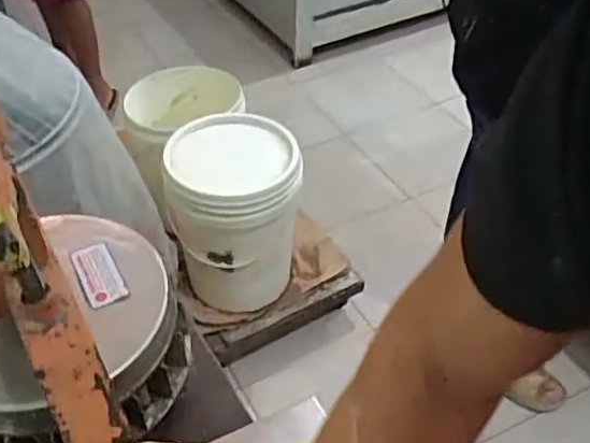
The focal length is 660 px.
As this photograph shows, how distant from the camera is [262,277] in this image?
158.9 cm

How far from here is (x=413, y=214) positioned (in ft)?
6.80

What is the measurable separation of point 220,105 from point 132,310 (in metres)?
1.26

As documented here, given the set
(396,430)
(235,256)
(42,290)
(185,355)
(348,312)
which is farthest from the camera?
(348,312)

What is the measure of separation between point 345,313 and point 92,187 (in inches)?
31.64

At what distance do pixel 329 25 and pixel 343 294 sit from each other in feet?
4.33

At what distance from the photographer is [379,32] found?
2.81m

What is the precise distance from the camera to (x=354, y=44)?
276.0 centimetres

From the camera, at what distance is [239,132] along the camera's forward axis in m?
1.54

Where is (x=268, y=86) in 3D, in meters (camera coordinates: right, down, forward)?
(-0.100, -0.465, 2.367)

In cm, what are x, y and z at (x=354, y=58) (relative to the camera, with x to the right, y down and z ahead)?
(21.8, -61.7, 264.0)

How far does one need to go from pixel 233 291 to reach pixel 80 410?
1.01 m

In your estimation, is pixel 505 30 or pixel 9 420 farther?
pixel 505 30

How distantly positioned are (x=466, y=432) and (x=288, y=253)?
3.897ft

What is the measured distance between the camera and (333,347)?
1.72 m

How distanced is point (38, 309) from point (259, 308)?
107.8 cm

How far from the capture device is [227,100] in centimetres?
192.8

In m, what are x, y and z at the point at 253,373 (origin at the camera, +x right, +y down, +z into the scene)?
(-0.108, 0.389, 1.653)

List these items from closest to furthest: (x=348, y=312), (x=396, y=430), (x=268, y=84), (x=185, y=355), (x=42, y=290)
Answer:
(x=396, y=430) → (x=42, y=290) → (x=185, y=355) → (x=348, y=312) → (x=268, y=84)

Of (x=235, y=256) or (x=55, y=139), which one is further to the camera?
(x=235, y=256)

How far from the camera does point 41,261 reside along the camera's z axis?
2.093 feet

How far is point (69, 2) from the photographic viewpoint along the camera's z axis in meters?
2.32

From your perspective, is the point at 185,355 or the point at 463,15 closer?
the point at 185,355
